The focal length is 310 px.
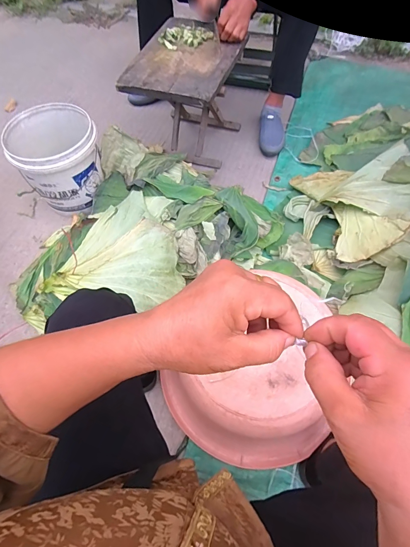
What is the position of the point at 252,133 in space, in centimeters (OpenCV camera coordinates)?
(19.8, -58.5, 127.8)

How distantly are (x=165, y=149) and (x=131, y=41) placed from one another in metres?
0.969

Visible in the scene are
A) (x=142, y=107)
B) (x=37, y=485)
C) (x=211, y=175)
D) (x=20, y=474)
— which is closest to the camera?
(x=20, y=474)

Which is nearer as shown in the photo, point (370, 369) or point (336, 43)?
point (370, 369)

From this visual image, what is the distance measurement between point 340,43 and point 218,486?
6.627 ft

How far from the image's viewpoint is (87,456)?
426 millimetres

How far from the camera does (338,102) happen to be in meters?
1.396

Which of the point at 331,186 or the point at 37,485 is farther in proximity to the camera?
the point at 331,186

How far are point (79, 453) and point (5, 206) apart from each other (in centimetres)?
100.0

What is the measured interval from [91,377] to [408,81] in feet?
6.305

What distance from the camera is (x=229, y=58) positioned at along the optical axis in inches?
37.87

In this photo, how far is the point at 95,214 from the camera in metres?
0.997

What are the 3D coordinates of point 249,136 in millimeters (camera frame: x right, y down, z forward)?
(187, -571, 1274)

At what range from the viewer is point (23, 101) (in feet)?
4.546

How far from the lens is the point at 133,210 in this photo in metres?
0.925

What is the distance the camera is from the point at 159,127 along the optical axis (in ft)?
4.262

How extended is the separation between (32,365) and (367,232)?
91.3cm

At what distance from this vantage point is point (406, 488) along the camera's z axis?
0.525 ft

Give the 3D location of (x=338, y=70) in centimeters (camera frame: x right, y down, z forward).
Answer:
(66.6, -101.2, 152.2)

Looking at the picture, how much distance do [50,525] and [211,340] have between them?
15.2 cm

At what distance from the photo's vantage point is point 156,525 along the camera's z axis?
0.697 ft

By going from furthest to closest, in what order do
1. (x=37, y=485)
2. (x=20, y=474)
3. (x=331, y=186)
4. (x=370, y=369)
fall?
(x=331, y=186), (x=37, y=485), (x=20, y=474), (x=370, y=369)

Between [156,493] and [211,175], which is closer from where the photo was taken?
[156,493]
